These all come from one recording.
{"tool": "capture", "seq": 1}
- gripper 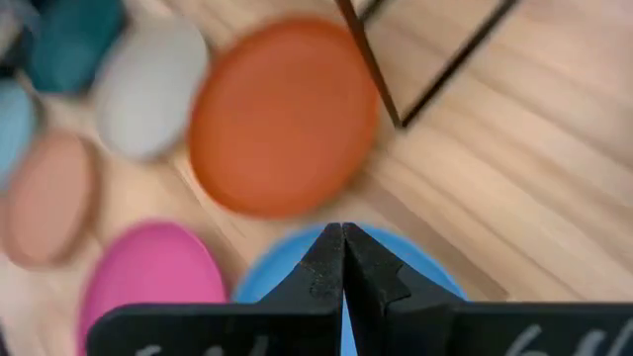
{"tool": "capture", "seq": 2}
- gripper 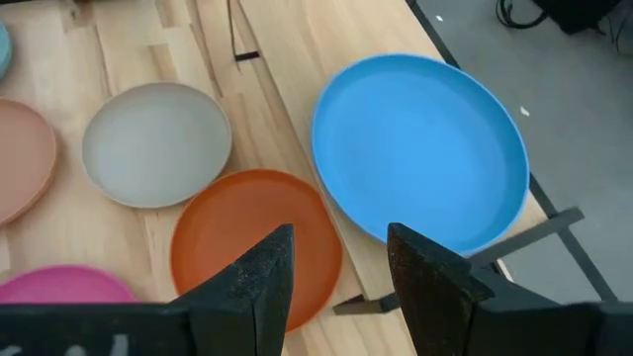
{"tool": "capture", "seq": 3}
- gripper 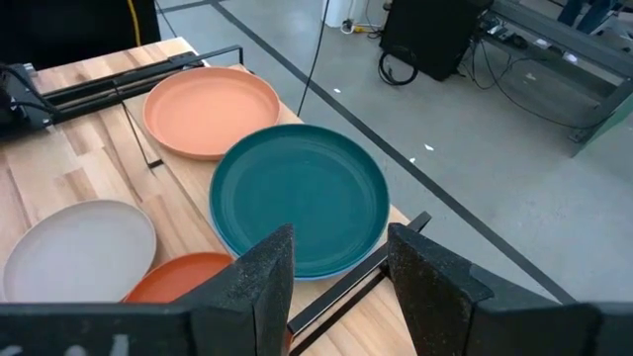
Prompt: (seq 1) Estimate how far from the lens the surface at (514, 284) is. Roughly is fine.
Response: 217 mm

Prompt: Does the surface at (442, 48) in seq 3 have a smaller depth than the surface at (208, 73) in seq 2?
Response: no

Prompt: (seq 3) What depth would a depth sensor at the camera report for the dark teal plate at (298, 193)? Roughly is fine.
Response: 365 mm

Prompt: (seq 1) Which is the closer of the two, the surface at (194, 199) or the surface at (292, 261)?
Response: the surface at (292, 261)

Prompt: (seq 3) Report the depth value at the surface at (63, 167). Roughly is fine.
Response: 548 mm

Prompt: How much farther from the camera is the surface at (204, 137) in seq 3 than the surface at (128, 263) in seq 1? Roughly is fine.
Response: 90 mm

